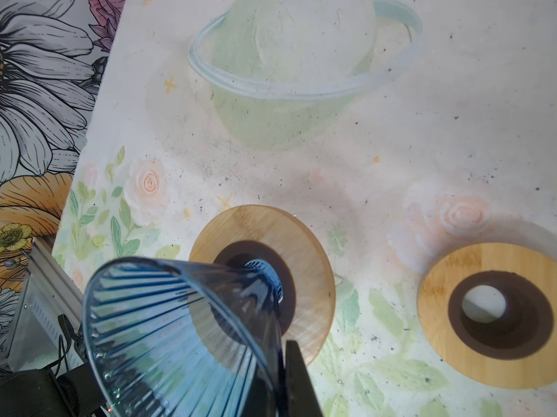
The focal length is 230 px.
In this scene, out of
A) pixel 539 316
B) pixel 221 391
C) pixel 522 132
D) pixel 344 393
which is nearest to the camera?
pixel 221 391

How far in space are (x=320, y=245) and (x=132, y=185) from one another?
1.137 feet

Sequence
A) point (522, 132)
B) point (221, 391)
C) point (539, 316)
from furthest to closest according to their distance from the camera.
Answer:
point (522, 132) > point (539, 316) > point (221, 391)

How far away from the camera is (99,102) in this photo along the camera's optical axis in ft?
1.318

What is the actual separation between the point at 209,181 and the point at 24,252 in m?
0.465

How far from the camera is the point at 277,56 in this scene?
275mm

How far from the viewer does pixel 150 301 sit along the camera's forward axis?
0.372 feet

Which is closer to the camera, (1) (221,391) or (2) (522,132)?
(1) (221,391)

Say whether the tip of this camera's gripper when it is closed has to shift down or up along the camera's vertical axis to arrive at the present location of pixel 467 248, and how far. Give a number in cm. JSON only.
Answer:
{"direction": "up", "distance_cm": 2.6}

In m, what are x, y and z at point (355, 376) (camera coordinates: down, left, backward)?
(0.158, -0.077, -0.226)

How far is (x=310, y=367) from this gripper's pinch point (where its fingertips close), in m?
0.189

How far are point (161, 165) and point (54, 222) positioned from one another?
0.345 metres

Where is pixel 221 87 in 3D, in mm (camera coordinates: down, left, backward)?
(-142, 73, -305)

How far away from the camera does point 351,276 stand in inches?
9.15

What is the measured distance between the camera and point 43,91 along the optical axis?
0.399 meters

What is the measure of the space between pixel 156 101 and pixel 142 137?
0.053 m

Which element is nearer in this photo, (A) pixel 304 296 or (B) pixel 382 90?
(A) pixel 304 296

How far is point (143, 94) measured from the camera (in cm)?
36.1

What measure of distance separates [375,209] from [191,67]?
293mm

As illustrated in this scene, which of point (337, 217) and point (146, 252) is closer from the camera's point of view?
point (337, 217)

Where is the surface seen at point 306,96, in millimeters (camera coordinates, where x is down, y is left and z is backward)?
(-113, -31, -259)

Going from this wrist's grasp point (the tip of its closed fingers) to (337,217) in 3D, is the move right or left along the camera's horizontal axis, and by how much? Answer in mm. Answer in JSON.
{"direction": "right", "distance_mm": 61}

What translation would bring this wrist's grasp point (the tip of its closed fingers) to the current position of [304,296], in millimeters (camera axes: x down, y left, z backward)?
(-10, -14, -34)

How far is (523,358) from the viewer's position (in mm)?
158

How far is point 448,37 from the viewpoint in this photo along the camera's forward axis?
0.210 meters

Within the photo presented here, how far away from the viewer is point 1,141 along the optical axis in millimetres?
383

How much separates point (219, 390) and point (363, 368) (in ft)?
0.550
